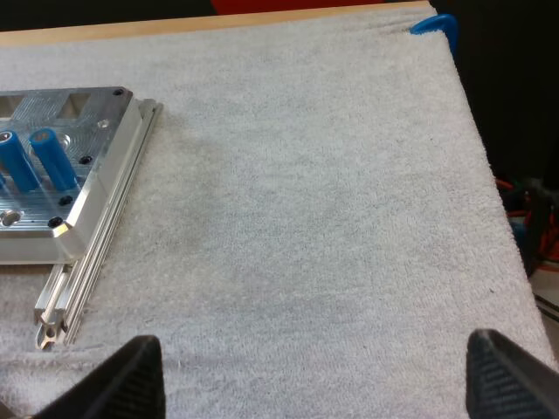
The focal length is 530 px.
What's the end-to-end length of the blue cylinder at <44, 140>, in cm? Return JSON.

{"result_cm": 4.9}

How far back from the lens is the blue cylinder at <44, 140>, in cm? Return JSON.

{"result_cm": 39.9}

